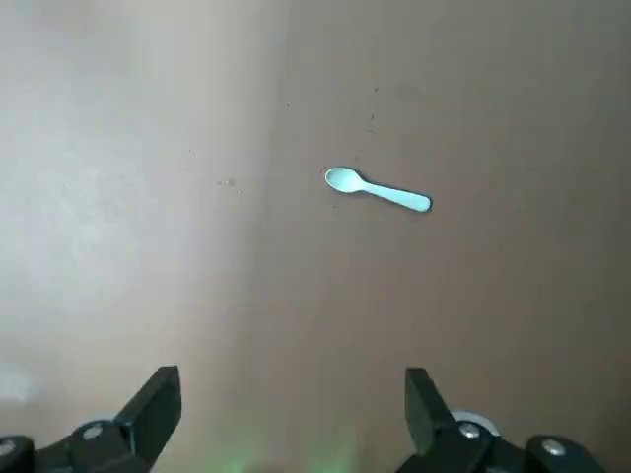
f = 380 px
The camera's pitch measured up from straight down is 13°.
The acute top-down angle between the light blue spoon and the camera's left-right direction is 14°.
